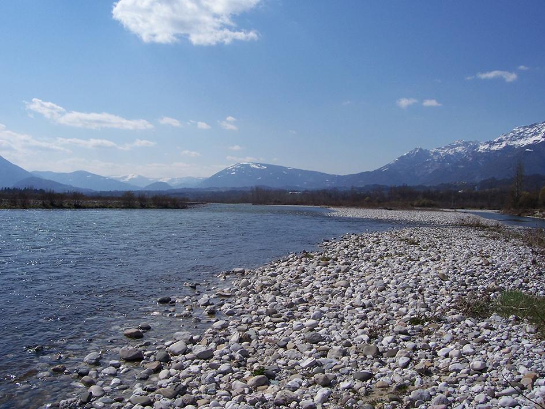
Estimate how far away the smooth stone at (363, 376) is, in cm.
554.3
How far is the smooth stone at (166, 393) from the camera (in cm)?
548.8
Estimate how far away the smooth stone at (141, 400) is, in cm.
532.0
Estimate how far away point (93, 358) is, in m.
6.844
